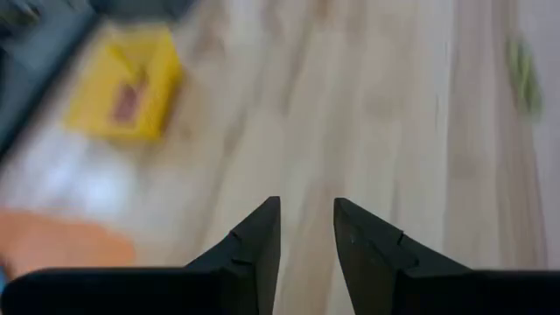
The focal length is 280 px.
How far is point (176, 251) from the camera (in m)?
0.297
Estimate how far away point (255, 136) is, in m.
0.332
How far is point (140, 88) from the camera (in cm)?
38.8
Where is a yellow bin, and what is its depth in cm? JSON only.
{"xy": [119, 108], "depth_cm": 38.1}
